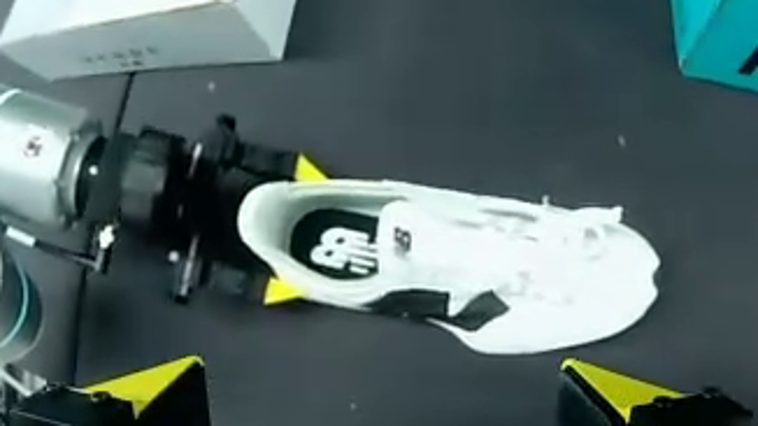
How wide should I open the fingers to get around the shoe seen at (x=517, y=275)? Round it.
4 in

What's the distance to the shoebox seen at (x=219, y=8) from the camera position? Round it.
15 in

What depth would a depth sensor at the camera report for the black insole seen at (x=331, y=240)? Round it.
14 in

